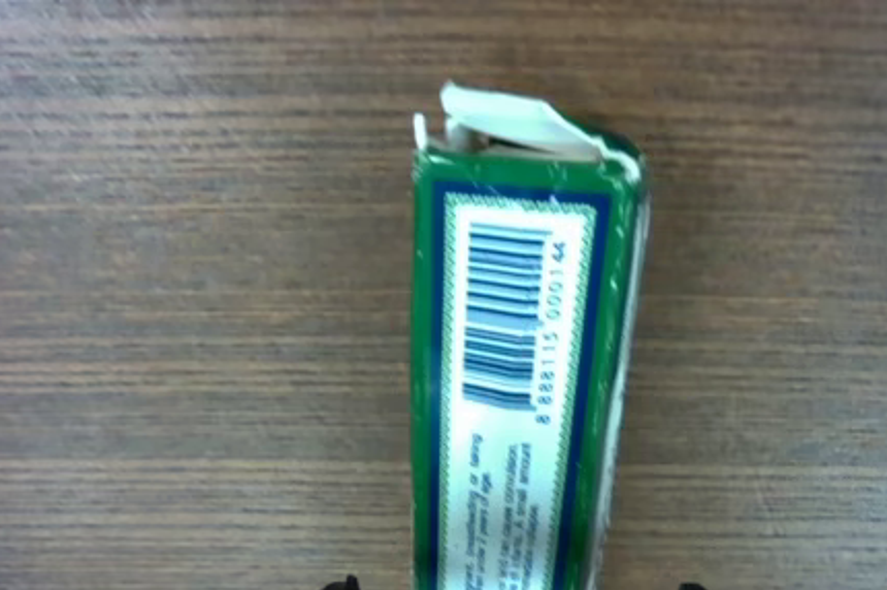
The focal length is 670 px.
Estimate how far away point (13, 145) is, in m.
0.11
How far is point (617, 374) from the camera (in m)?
0.09
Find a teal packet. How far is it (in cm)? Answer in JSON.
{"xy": [529, 192], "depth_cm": 7.7}
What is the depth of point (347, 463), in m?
0.13
